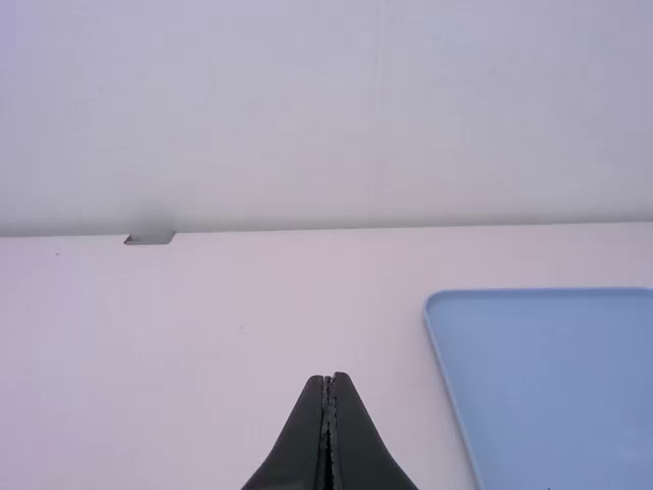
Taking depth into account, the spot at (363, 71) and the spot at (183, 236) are 33.0 centimetres apart.
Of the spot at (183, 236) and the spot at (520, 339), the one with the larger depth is the spot at (183, 236).
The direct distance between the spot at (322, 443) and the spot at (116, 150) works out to 57.6 centimetres.
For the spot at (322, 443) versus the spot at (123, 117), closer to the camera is the spot at (322, 443).
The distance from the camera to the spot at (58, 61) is 48.3 centimetres.
